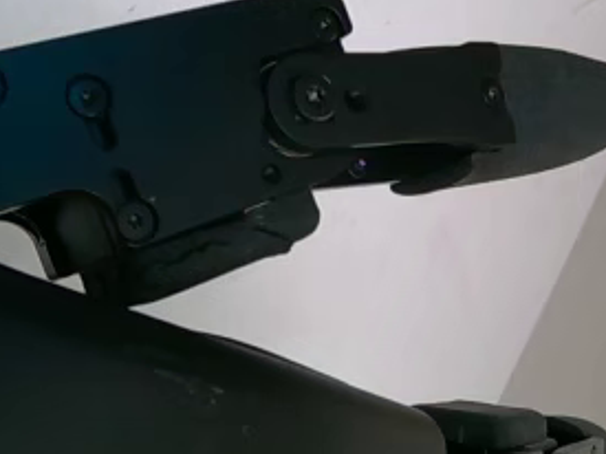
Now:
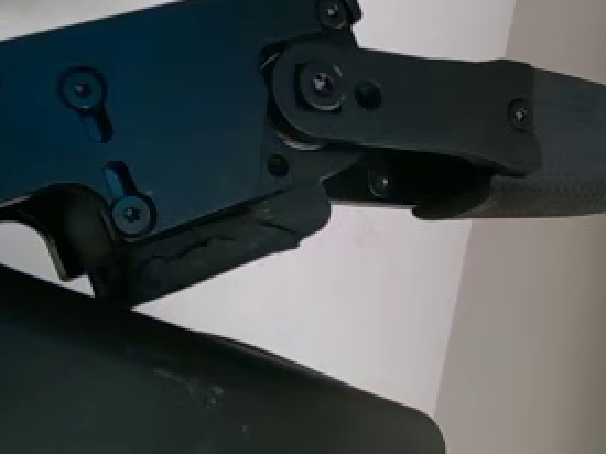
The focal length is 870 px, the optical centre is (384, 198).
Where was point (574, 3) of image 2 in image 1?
out of view
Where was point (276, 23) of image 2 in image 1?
on the gripper
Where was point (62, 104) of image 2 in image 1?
on the gripper
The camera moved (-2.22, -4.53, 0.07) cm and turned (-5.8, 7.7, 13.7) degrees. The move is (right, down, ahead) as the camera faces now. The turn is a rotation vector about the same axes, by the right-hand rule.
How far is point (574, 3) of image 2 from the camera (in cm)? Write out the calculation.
Same point in image 1: out of view, so can't triangulate
Depth by eye ≈ 80.6 cm
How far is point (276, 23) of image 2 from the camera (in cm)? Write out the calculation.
Same point in image 1: it moves with the camera, so can't triangulate
Depth by eye ≈ 9.0 cm
